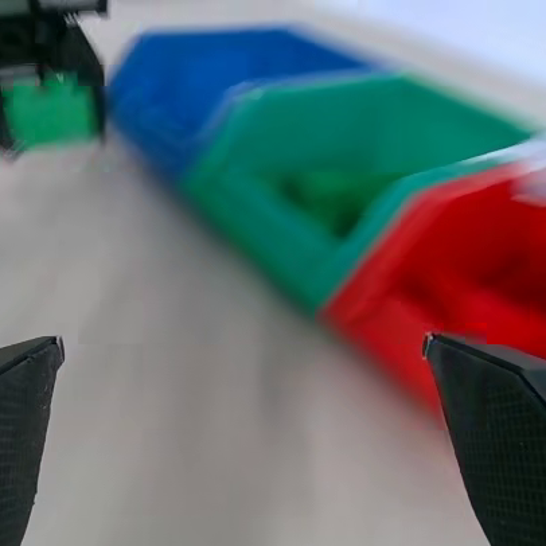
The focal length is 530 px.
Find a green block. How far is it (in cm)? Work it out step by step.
Position in the image: (50, 113)
Opposite edges: (7, 118), (92, 105)
Size in pixels = √((92 - 7)² + (118 - 105)²) = 86 px
Real size ≈ 3.4 cm
Depth = focal length × real size / size in pixels = 530 × 3.4 / 86 = 21.0 cm
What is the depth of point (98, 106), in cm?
22.0
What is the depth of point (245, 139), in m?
0.289
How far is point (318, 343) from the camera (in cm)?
25.5
